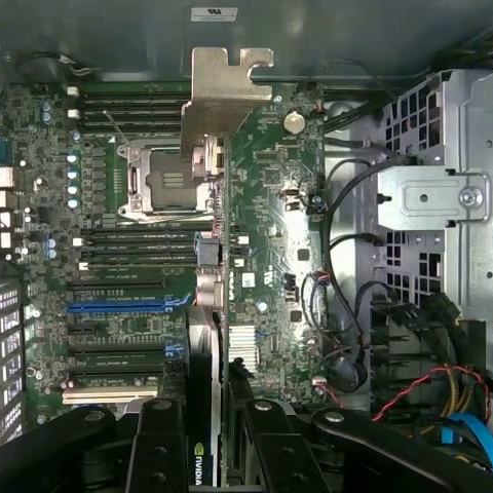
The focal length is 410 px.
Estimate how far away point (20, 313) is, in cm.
37.0
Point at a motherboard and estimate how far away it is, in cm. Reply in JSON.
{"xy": [113, 216], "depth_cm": 37.3}
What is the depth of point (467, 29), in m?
0.290
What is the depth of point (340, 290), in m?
0.394
